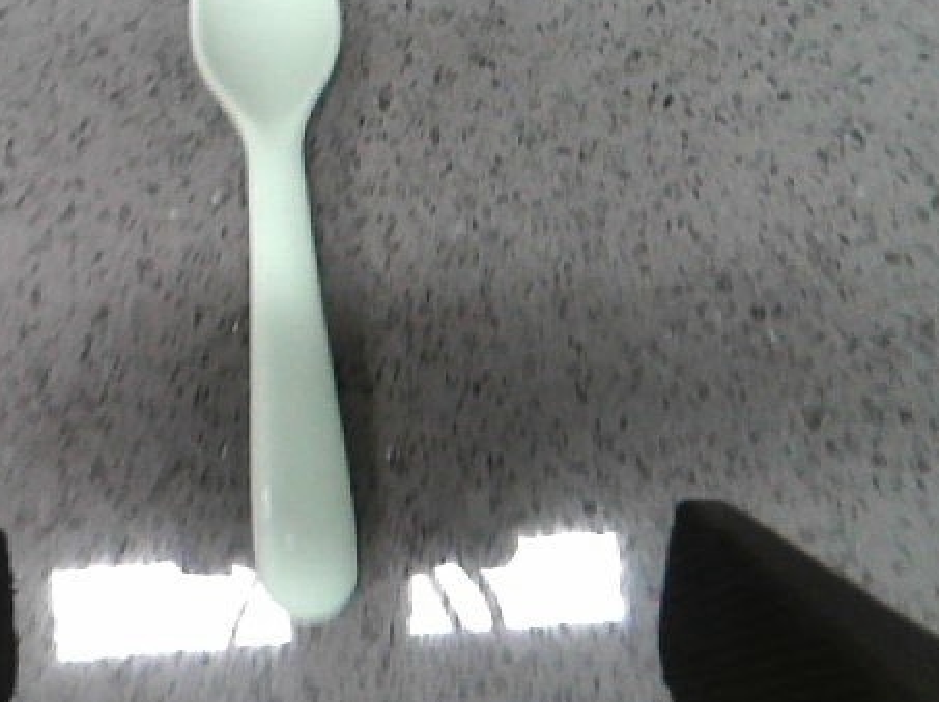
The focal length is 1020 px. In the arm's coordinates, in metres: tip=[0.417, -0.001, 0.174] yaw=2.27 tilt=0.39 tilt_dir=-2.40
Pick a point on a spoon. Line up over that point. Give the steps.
Spoon: pixel (285, 348)
Going straight down, the gripper lands at: (332, 469)
Gap right in the picture ≈ -0.010 m
Gap up in the picture ≈ 0.025 m
Picture right, in the arm's axes = (cos(yaw), sin(yaw)) = (cos(2.27), sin(2.27)) = (-0.644, 0.765)
Picture up, in the arm's axes = (-sin(yaw), cos(yaw)) = (-0.765, -0.644)
Move = gap right × picture right + gap up × picture up = -0.010 × (-0.644, 0.765) + 0.025 × (-0.765, -0.644) = (-0.013, -0.024) m
Goal = tip + move = (0.417, -0.001) + (-0.013, -0.024) = (0.404, -0.025) m
Distance to move = √((-0.013)² + (-0.024)²) = 0.027 m
Lined up to begin with (within 0.02 m)? 0.027 ≥ 0.02, so no
